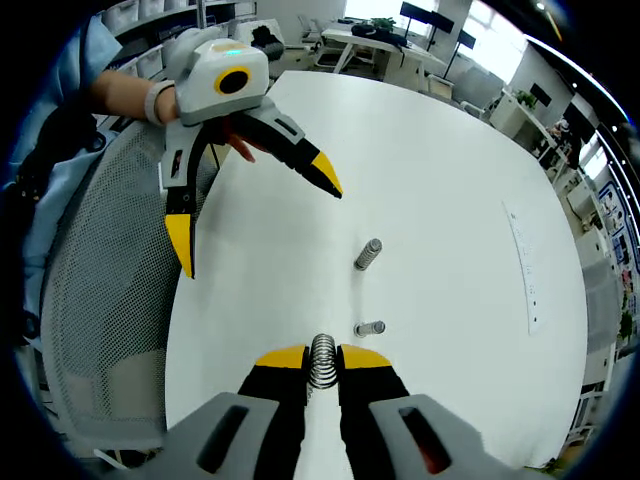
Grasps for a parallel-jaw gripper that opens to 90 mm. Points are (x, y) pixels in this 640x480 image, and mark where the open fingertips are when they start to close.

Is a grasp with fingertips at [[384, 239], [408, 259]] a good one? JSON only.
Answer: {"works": false, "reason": "misses"}

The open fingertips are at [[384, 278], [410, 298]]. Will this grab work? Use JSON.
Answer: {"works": false, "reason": "misses"}

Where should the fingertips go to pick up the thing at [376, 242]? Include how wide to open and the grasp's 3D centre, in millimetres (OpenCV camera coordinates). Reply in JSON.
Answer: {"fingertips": [[353, 246], [380, 267]], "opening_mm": 37, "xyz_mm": [47, 10, 226]}

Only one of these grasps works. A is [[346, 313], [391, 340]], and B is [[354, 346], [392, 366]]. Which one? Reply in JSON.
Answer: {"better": "A", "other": "slips"}

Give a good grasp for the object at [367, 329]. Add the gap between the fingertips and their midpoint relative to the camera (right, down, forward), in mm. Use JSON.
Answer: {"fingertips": [[366, 313], [369, 344]], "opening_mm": 32, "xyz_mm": [44, 80, 194]}

